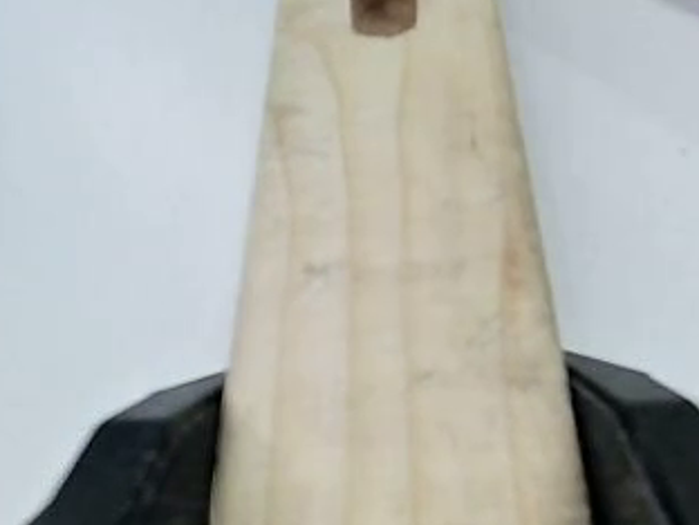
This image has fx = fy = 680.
Q1. How much farther into the scene does the point at x=606, y=7 lie than the inner leg at x=386, y=227?
A1. 7.9 centimetres.

Q2. Is the point at x=525, y=286 located more distant from the camera compared to the point at x=373, y=97?
A2. No.

Q3. the depth at the point at x=502, y=274?
A3. 8.9 centimetres.

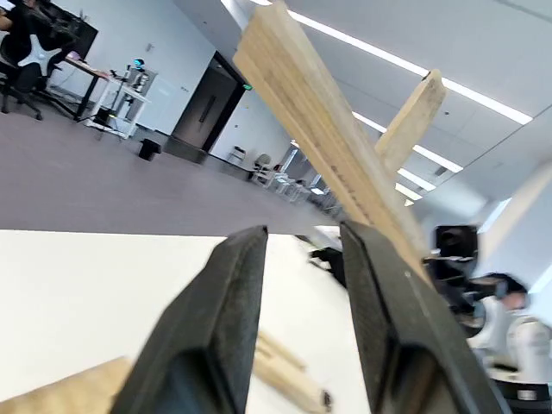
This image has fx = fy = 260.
Q4. How much farther into the scene does the raised leg at x=315, y=142 lie than the point at x=471, y=356?
A4. 9.4 centimetres.

Q5. Is the point at x=190, y=293 located more distant from the camera compared to the point at x=523, y=318?
A5. No.

Q6. the depth at the point at x=379, y=250?
A6. 7.0 centimetres.

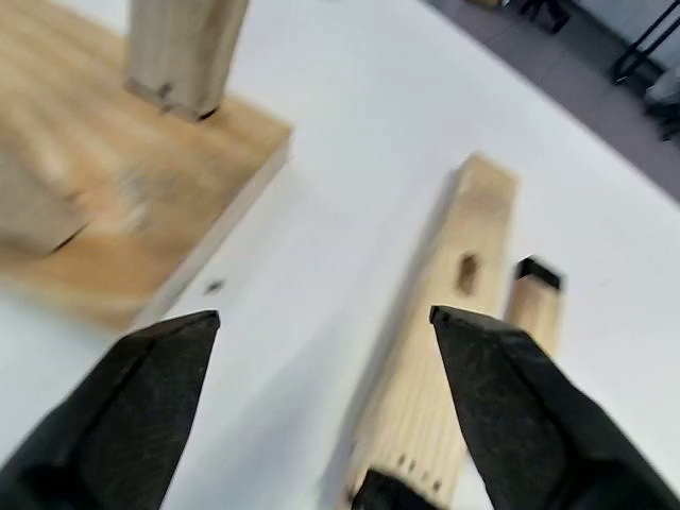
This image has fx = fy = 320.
Q7. Is the point at x=113, y=241 located more distant from the camera compared to the point at x=209, y=349?
A7. Yes.

Q8. the depth at the point at x=420, y=253?
A8. 22.8 centimetres.

